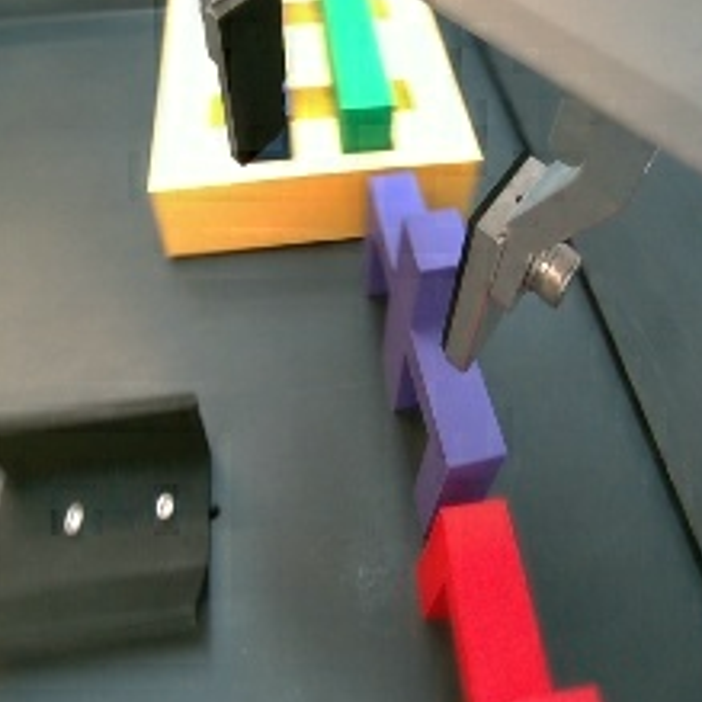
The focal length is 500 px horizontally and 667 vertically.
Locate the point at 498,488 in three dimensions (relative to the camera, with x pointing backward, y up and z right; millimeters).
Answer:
(-306, -62, 88)

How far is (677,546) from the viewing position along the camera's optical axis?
0.975 feet

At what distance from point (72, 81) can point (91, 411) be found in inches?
12.99

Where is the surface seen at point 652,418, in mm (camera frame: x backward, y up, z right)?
(-320, -31, 187)

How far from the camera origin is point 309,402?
32.4 centimetres

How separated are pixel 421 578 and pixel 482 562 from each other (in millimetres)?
61

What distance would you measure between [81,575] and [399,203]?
0.242 m

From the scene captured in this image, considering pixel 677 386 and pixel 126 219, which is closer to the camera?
pixel 677 386

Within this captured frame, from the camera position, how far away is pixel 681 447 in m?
0.305

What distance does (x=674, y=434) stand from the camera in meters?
0.310

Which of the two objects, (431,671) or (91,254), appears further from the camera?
(91,254)

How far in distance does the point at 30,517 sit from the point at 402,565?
0.691 ft

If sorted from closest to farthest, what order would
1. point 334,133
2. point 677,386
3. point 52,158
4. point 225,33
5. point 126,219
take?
point 225,33
point 677,386
point 334,133
point 126,219
point 52,158

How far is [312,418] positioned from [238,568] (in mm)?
82

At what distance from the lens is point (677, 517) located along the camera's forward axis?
12.01 inches

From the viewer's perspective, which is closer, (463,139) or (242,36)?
(242,36)

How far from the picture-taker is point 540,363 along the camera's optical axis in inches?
13.69

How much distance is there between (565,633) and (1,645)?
0.906 ft

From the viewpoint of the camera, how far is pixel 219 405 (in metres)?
0.320

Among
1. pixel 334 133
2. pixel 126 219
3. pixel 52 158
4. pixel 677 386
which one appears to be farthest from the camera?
pixel 52 158

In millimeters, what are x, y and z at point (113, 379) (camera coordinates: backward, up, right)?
(-323, -14, -157)

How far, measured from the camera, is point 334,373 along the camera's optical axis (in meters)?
0.336

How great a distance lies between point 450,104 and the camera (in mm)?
382
